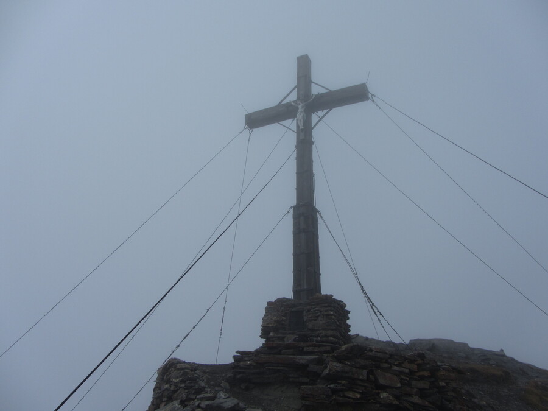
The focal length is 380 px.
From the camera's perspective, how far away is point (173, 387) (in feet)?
28.7

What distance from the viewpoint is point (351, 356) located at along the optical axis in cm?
787

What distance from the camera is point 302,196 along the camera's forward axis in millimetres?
11680

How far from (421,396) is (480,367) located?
15.7 ft

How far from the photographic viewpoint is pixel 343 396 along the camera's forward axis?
7.35m

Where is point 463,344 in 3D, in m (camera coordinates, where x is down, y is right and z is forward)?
(5.04, 6.89, 13.97)

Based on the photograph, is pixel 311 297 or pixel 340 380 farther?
pixel 311 297

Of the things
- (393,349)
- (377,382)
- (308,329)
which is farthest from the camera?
(393,349)

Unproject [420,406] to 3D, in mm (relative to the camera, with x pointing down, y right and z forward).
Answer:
(3777, 2752, 7227)

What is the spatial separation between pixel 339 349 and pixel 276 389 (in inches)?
64.1

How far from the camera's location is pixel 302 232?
1102cm

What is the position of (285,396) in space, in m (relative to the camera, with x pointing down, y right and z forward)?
(3.99, 0.23, 8.02)

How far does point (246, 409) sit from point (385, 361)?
9.65 feet

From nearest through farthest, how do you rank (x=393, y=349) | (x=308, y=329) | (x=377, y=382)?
(x=377, y=382) → (x=308, y=329) → (x=393, y=349)

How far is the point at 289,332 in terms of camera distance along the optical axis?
368 inches

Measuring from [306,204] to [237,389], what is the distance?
5.31 meters

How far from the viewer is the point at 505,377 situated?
1077cm

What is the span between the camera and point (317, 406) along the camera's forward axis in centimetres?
746

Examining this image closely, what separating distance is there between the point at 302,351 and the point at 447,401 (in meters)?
3.04

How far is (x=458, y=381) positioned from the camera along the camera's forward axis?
10.3m

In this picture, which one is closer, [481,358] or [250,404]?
[250,404]

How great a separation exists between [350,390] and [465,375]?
5066 millimetres

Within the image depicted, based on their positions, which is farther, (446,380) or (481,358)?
(481,358)
